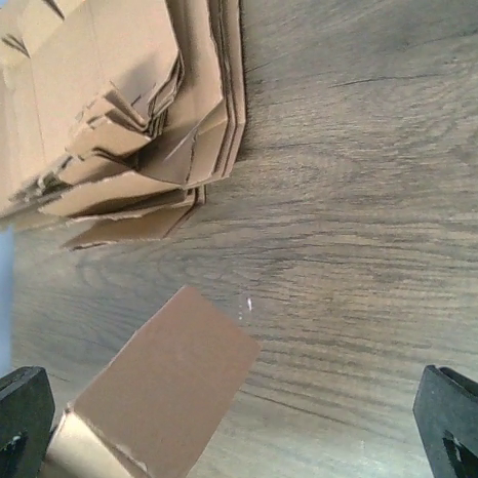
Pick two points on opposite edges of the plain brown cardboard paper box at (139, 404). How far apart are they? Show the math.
Real size ~ 6.0 cm
Edges: (97, 376), (204, 447)
Size in the image = sqrt((204 - 97)**2 + (447 - 376)**2) = 128 px
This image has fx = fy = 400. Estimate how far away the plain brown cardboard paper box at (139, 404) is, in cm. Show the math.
Distance from the camera = focal length * real size / size in the image = 400 * 6.0 / 128 = 18.8 cm
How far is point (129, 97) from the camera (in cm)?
44.0
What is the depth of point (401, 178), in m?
0.286
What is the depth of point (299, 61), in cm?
33.9
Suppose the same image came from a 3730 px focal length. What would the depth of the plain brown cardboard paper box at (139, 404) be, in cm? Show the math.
Distance from the camera = focal length * real size / size in the image = 3730 * 6.0 / 128 = 174.8 cm
